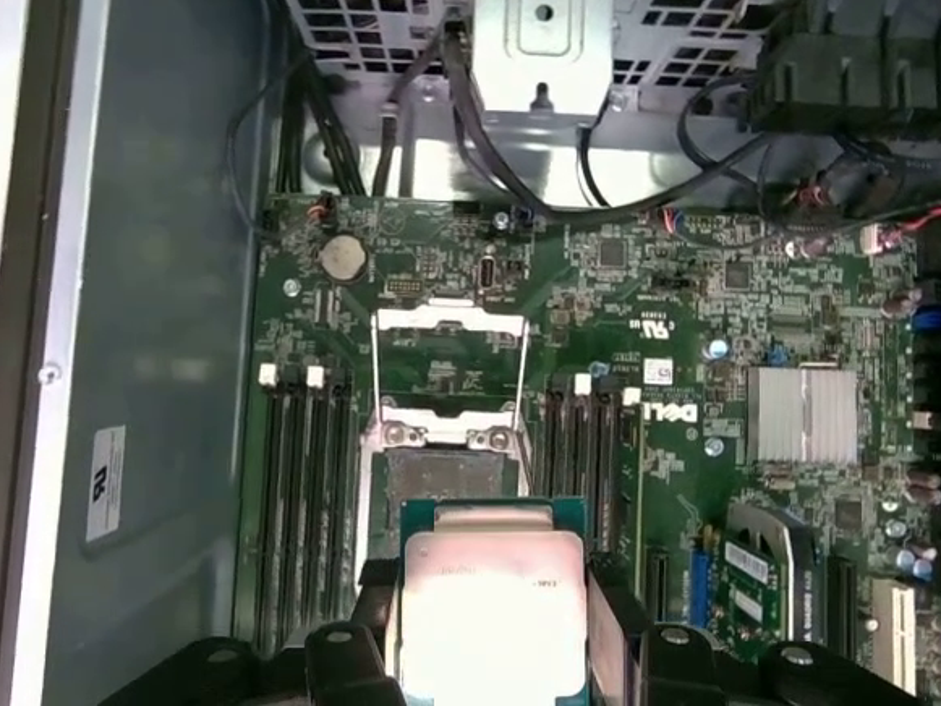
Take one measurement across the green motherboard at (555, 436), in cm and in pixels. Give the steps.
Physical span ≈ 30.1 cm
Edge pixels: (246, 420), (911, 456)
Span in pixels = √((911 − 246)² + (456 − 420)²) = 666 px
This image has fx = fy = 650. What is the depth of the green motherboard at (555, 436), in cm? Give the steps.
Distance from the camera = focal length × physical span ÷ span in pixels = 650 × 30.1 ÷ 666 = 29.4 cm
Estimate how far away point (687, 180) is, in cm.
28.6
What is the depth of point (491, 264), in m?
0.285
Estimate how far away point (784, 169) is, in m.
0.291
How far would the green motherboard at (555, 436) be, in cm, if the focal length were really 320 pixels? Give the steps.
Distance from the camera = focal length × physical span ÷ span in pixels = 320 × 30.1 ÷ 666 = 14.5 cm
